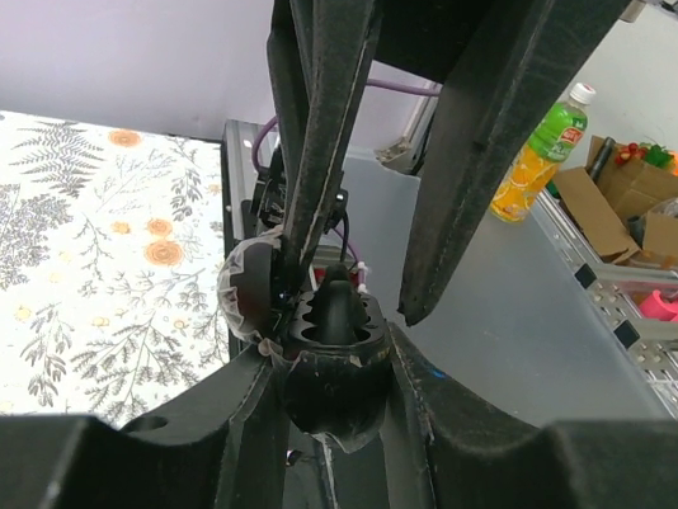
**Question:** Let me know the depth of the spot at pixel <580, 474>.
A. 3.2 cm
B. 4.7 cm
**Answer:** A. 3.2 cm

**Question:** Let me know the depth of the spot at pixel <156, 385>.
A. 41.4 cm
B. 20.7 cm
**Answer:** A. 41.4 cm

**Question:** Let me know the depth of the spot at pixel <596, 123>.
A. 739.8 cm
B. 416.3 cm
C. 234.3 cm
**Answer:** C. 234.3 cm

**Question:** Let me know the depth of the spot at pixel <654, 225>.
A. 186.5 cm
B. 72.5 cm
C. 116.3 cm
D. 299.0 cm
**Answer:** A. 186.5 cm

**Question:** Let me know the depth of the spot at pixel <254, 370>.
A. 10.0 cm
B. 5.7 cm
**Answer:** A. 10.0 cm

**Question:** Let me know the depth of the spot at pixel <184, 113>.
A. 214.3 cm
B. 71.9 cm
C. 124.1 cm
D. 41.6 cm
**Answer:** B. 71.9 cm

**Question:** distance from camera to the spot at pixel <391, 93>?
A. 35.6 cm
B. 16.5 cm
C. 7.6 cm
D. 76.7 cm
**Answer:** D. 76.7 cm

